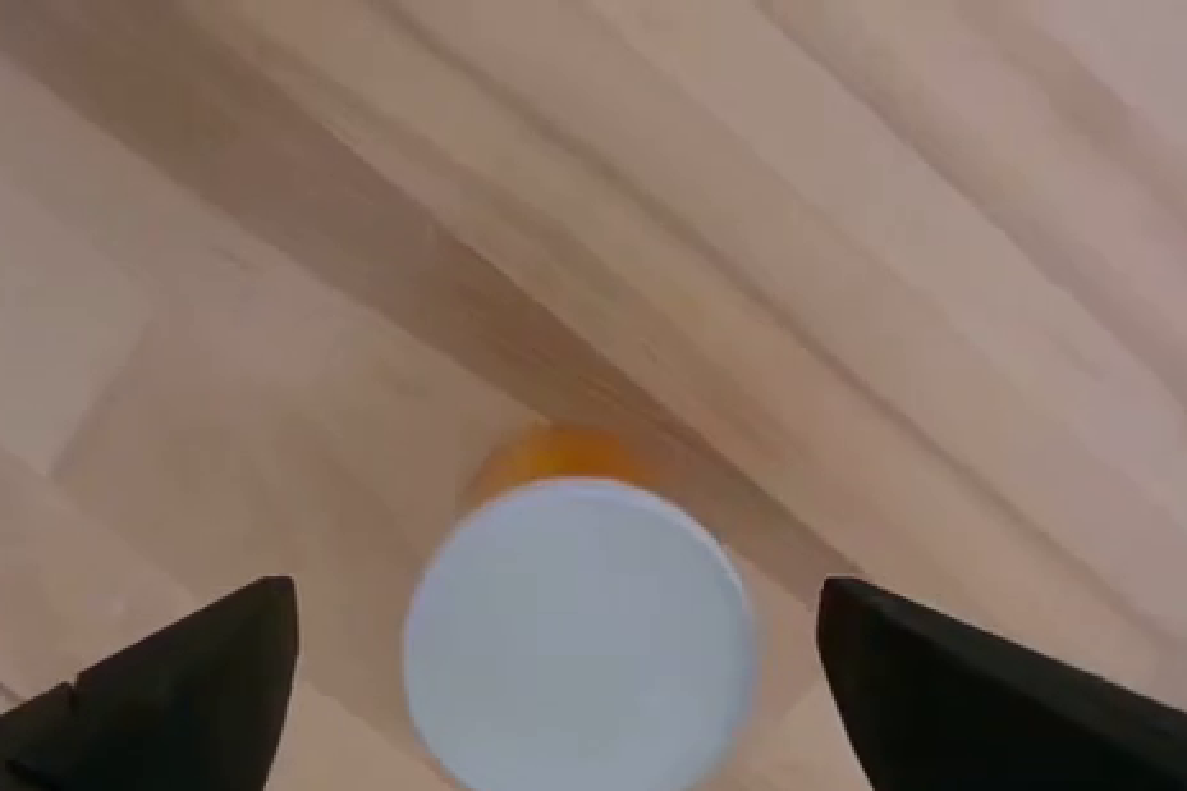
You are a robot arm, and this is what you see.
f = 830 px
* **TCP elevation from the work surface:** 2 inches.
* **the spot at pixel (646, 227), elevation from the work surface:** 0 inches.
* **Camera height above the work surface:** 6 inches.
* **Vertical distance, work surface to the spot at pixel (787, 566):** 0 inches.
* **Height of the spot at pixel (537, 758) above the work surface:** 3 inches.
